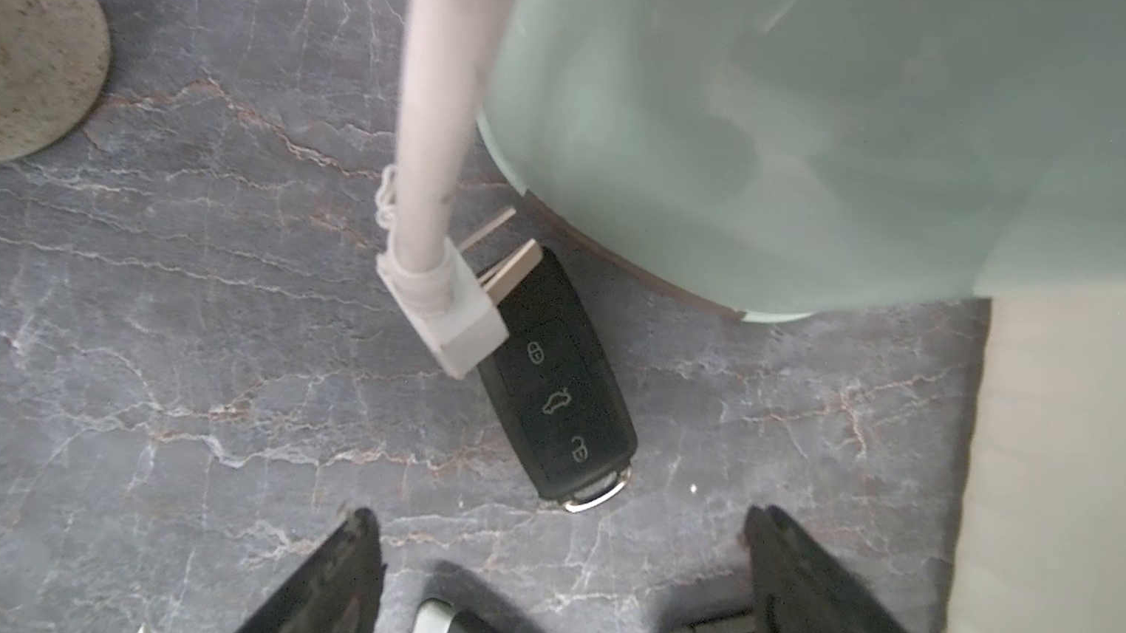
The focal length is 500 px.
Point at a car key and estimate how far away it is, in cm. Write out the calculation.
Pixel: (546, 374)
Opposite edges: (496, 411), (606, 360)
Size in the image = sqrt((606 - 496)^2 + (411 - 360)^2) = 121 px
Real size ≈ 3.3 cm
Depth = focal length * real size / size in the image = 500 * 3.3 / 121 = 13.6 cm
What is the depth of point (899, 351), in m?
0.17
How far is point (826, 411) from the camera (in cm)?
16.2
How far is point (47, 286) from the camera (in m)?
0.14
